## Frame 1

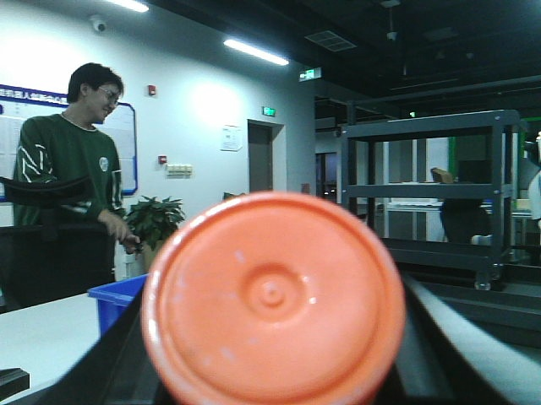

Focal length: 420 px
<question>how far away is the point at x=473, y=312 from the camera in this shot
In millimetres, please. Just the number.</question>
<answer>1061</answer>
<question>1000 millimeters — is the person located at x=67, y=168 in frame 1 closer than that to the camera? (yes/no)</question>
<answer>No.</answer>
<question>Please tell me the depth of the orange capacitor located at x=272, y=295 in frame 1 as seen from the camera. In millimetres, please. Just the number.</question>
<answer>77</answer>
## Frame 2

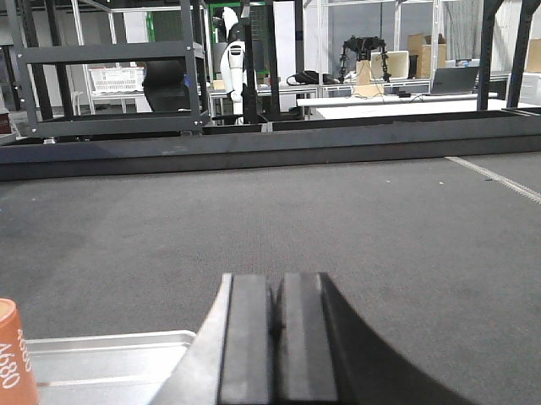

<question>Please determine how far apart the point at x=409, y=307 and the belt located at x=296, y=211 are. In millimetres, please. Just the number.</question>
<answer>303</answer>
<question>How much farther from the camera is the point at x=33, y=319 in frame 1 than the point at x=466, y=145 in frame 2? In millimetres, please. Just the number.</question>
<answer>215</answer>
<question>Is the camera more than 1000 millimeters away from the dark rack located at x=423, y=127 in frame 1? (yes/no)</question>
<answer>Yes.</answer>
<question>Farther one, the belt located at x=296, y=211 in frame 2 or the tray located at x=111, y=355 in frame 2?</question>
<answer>belt</answer>
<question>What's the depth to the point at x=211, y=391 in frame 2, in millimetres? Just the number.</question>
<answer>72</answer>
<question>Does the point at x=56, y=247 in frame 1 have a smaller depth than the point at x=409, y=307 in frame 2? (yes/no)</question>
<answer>No.</answer>
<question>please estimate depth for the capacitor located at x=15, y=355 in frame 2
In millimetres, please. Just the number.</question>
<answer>297</answer>
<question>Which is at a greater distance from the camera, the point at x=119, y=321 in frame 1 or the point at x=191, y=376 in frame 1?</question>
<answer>point at x=119, y=321 in frame 1</answer>
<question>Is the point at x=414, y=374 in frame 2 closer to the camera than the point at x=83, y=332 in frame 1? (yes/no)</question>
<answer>Yes.</answer>
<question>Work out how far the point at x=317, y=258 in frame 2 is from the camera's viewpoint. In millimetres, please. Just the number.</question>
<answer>522</answer>
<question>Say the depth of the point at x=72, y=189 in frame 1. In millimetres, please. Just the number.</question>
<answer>1685</answer>
